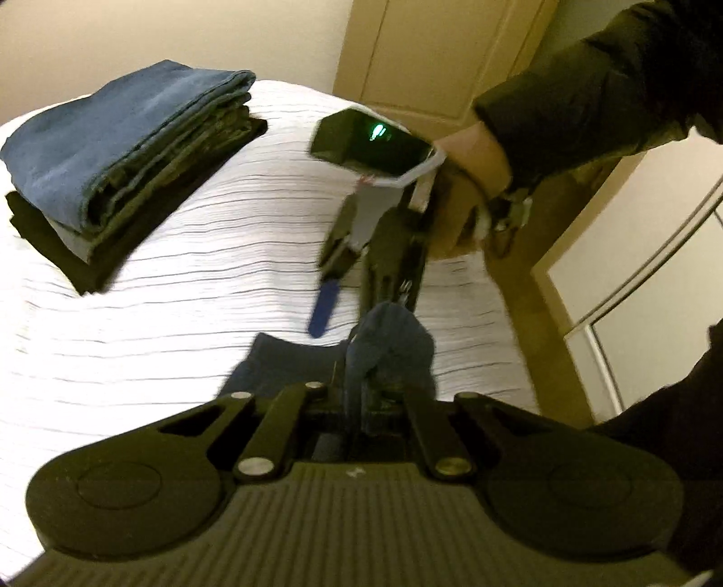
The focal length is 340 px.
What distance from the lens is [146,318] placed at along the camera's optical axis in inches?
10.47

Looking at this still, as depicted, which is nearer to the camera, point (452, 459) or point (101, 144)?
point (452, 459)

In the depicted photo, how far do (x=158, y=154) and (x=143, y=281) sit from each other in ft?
0.44

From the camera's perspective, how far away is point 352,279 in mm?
328

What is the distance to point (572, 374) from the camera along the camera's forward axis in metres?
1.10

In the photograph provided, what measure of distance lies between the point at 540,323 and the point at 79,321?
1379mm

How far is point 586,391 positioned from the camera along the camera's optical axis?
106.7 centimetres

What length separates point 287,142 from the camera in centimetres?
42.3

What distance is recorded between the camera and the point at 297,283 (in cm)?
31.6

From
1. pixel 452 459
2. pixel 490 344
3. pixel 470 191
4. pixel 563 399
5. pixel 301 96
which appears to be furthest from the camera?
pixel 563 399

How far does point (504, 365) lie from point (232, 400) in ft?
0.98

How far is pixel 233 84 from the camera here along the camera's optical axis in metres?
0.34

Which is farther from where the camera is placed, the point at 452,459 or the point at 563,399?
the point at 563,399

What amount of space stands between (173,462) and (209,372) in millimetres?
223

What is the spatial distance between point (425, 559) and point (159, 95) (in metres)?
0.48

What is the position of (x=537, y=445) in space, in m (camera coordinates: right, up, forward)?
(0.041, -0.035, 0.062)

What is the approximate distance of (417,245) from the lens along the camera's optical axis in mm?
224

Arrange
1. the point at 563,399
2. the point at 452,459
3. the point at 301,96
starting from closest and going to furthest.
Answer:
the point at 452,459 → the point at 301,96 → the point at 563,399

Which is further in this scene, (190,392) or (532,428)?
(190,392)

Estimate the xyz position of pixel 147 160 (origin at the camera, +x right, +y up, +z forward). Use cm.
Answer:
(-21.7, 13.7, 27.7)

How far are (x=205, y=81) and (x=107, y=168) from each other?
184 mm

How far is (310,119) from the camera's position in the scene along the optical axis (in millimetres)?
468

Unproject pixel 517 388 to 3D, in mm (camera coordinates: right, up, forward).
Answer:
(164, -97, 307)
